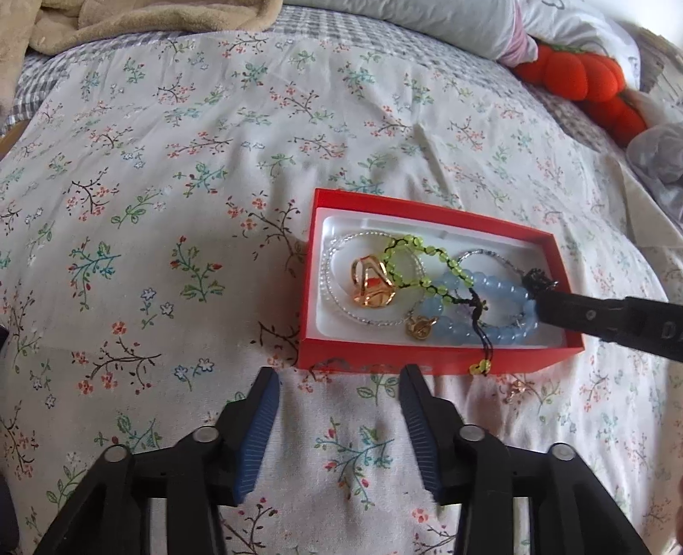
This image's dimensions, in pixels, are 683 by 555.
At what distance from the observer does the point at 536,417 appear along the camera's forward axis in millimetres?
183

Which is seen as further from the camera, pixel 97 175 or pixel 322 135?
pixel 322 135

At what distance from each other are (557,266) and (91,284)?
333 mm

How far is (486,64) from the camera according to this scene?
0.51m

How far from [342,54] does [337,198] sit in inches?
11.30

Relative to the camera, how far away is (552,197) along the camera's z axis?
0.34 metres

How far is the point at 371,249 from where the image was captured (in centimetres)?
18.9

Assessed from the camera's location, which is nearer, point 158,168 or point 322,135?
point 158,168

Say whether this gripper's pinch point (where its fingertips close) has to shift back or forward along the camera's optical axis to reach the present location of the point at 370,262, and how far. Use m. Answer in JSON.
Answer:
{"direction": "forward", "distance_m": 0.050}

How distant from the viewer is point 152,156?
8.92 inches

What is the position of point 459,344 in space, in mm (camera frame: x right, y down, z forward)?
(66, 32, 165)

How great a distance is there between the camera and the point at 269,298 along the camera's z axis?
19.2 cm

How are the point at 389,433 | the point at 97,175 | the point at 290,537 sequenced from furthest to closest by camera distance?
1. the point at 97,175
2. the point at 389,433
3. the point at 290,537

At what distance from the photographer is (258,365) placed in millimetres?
173

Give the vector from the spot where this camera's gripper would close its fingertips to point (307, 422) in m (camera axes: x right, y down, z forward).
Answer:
(-0.019, 0.043, 0.036)

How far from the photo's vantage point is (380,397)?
0.18 meters

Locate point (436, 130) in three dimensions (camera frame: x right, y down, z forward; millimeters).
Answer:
(120, -200, 351)

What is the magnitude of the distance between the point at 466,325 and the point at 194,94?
0.39m

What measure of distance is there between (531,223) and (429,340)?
215mm

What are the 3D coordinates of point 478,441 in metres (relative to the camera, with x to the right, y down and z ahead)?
(0.035, 0.039, 0.067)

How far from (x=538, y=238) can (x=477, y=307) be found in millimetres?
91

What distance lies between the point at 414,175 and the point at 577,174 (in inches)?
13.63

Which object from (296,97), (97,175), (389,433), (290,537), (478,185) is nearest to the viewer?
(290,537)

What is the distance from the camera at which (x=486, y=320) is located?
6.97 inches

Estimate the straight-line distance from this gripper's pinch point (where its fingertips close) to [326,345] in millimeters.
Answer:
13

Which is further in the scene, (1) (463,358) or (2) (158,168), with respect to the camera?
(2) (158,168)

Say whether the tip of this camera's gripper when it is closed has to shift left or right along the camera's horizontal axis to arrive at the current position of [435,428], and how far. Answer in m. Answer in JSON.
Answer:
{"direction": "right", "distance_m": 0.025}
